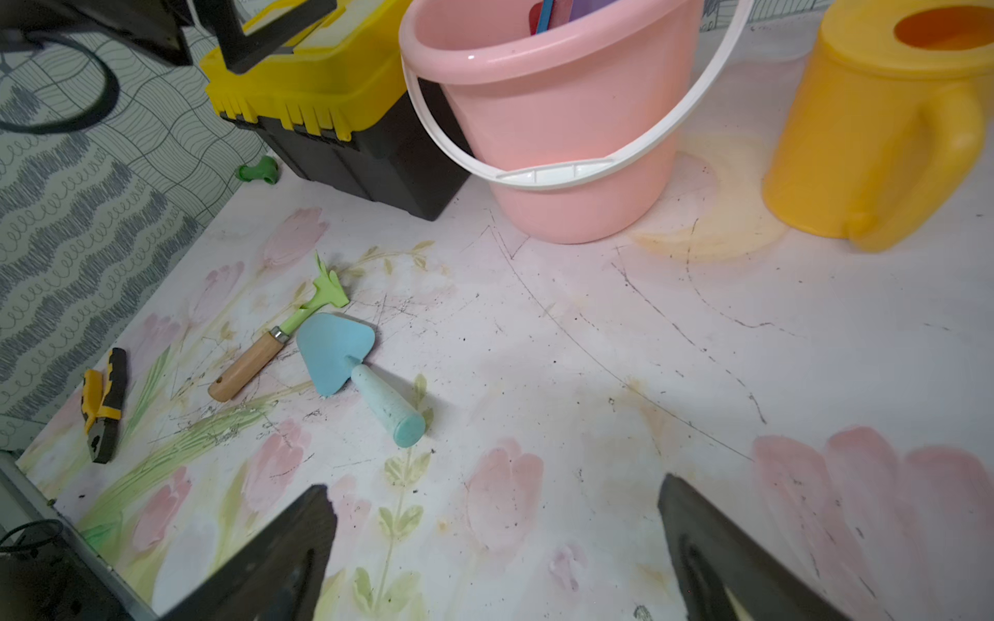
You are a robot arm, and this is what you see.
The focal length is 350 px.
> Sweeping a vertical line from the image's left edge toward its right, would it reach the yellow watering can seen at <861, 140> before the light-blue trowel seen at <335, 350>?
No.
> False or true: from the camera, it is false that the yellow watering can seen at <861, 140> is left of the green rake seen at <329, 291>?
True.
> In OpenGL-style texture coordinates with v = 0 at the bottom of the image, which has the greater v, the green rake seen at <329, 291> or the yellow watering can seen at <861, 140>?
The yellow watering can.
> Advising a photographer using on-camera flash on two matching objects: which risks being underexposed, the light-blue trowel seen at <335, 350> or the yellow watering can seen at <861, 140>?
The light-blue trowel.
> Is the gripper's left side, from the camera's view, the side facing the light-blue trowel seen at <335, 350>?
Yes.
